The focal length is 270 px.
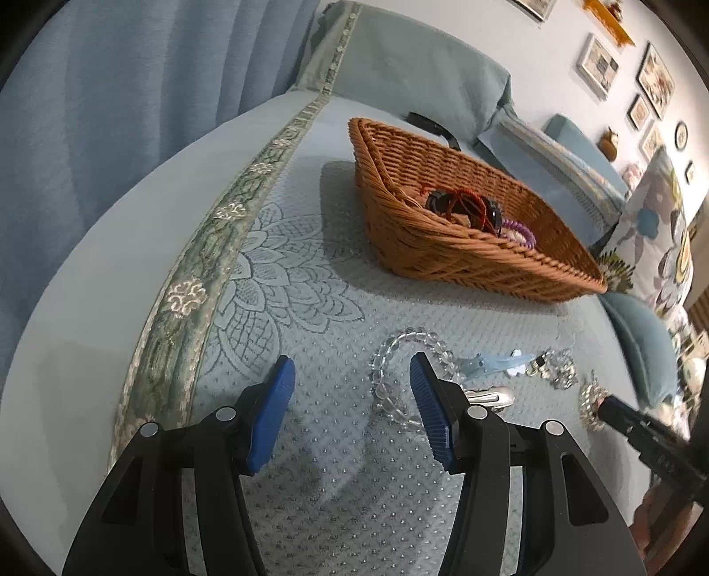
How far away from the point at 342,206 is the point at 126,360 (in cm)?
20.3

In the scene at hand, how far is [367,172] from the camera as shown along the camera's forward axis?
0.147m

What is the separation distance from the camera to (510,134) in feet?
2.504

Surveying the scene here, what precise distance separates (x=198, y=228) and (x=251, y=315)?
8.7 cm

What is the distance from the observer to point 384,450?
112 mm

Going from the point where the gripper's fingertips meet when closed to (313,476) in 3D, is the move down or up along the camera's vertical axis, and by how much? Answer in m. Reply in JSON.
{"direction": "down", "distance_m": 0.043}

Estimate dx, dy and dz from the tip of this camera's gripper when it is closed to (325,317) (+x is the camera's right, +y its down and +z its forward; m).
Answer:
(-0.016, -0.021, 0.021)

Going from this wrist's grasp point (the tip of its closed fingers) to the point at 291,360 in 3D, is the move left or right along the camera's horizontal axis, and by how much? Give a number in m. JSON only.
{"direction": "left", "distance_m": 0.028}

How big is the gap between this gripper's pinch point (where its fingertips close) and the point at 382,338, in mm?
29

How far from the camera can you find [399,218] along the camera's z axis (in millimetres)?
127

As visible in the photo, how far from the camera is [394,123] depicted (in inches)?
26.29

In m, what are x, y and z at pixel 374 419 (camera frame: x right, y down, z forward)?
(0.009, 0.061, 0.121)

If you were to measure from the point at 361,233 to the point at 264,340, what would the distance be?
0.396 feet

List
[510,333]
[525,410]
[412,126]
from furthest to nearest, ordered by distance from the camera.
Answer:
1. [412,126]
2. [510,333]
3. [525,410]

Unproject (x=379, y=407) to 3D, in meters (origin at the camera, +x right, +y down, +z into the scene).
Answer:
(0.012, 0.056, 0.126)

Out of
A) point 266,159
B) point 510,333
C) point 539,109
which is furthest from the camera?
point 539,109

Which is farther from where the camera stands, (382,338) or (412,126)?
(412,126)

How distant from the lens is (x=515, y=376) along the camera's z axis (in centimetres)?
16.5

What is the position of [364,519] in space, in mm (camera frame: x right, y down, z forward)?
(4, 97, 87)

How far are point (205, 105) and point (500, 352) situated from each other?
567 mm

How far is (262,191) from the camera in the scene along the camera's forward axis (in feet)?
0.716

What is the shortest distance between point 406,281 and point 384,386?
0.083 meters

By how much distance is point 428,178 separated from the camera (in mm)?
277

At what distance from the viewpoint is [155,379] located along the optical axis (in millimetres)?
100

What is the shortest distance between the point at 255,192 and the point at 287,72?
33.87 inches

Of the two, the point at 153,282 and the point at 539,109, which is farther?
the point at 539,109

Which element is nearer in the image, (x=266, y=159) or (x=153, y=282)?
(x=153, y=282)
